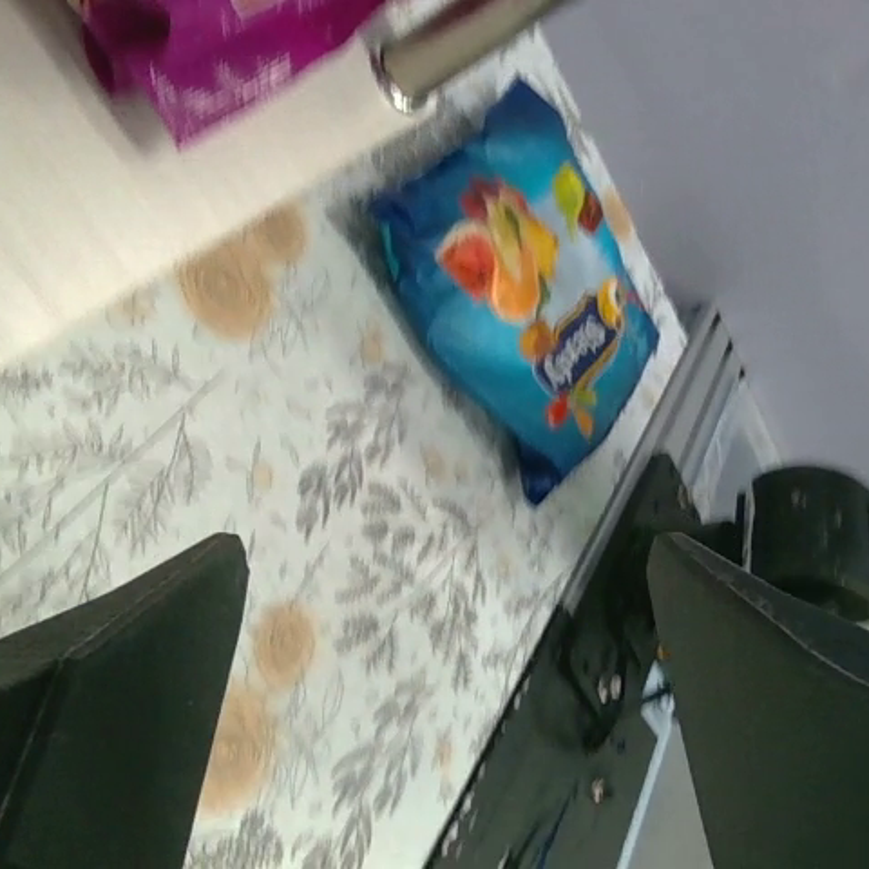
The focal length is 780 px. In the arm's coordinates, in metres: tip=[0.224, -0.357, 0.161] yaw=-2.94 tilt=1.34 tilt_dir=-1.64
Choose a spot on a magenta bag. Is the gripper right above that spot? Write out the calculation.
Magenta bag: pixel (210, 55)
Spot straight below the gripper: (98, 611)
Gap right in the picture ≈ -0.039 m (as if seen from straight overhead; perspective puts the point's pixel right of the landing spot)
Gap up in the picture ≈ 0.125 m
Picture right, in the arm's axes = (cos(yaw), sin(yaw)) = (cos(-2.94), sin(-2.94)) = (-0.980, -0.200)
Picture up, in the arm's axes = (-sin(yaw), cos(yaw)) = (0.200, -0.980)
Move = gap right * picture right + gap up * picture up = -0.039 * (-0.980, -0.200) + 0.125 * (0.200, -0.980) = (0.063, -0.115) m
Target = tip + move = (0.224, -0.357) + (0.063, -0.115) = (0.287, -0.472) m
Length of the move = sqrt(0.063^2 + (-0.115)^2) = 0.131 m
Lined up (within 0.02 m)? 0.131 >= 0.02, so no
